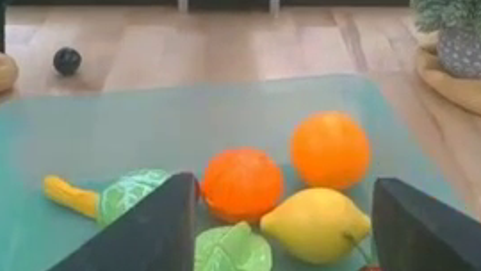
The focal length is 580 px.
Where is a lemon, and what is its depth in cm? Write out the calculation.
Location: (317, 223)
Opposite edges: (290, 198), (345, 254)
Size in pixels = √((345 - 290)² + (254 - 198)²) = 78 px
Actual size ≈ 4.5 cm
Distance = focal length · actual size / size in pixels = 580 · 4.5 / 78 = 33.5 cm
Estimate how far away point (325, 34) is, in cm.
62.4
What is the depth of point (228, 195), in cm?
35.7
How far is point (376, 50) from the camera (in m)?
0.59
